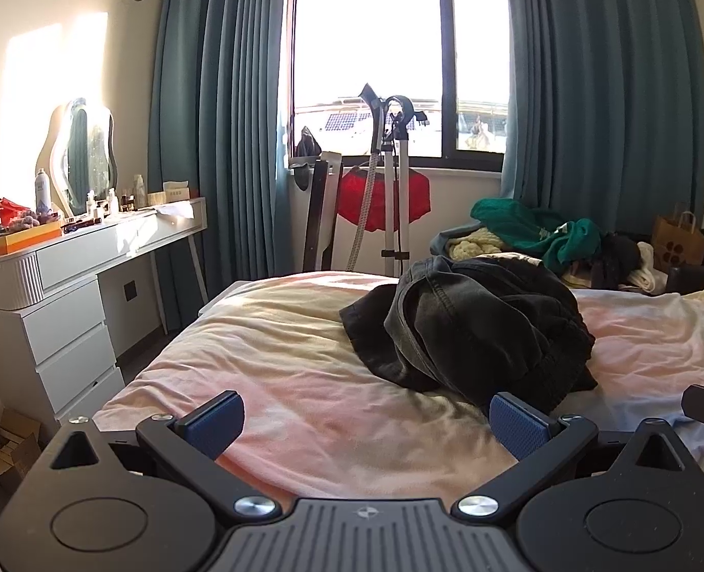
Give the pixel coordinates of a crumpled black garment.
(x=472, y=331)

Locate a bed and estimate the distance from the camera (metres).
(x=288, y=357), 0.5 m

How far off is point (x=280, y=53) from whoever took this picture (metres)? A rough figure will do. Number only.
1.6

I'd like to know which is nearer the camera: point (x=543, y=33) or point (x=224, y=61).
point (x=543, y=33)

